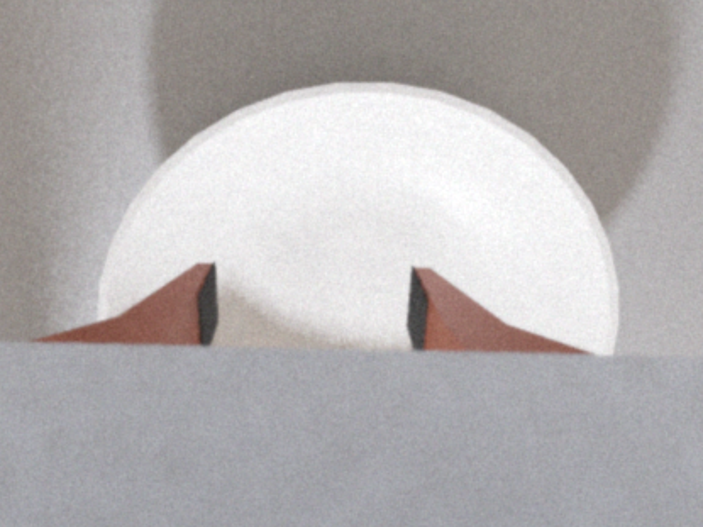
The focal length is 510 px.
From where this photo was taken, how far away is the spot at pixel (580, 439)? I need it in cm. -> 4.7cm
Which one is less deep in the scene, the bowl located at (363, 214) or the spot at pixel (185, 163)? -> the spot at pixel (185, 163)
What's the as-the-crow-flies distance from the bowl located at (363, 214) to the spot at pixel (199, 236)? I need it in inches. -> 2.4in
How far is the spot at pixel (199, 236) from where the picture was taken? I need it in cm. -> 18.4cm
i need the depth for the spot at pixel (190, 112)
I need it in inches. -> 7.0in
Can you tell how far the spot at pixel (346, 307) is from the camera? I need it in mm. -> 212mm
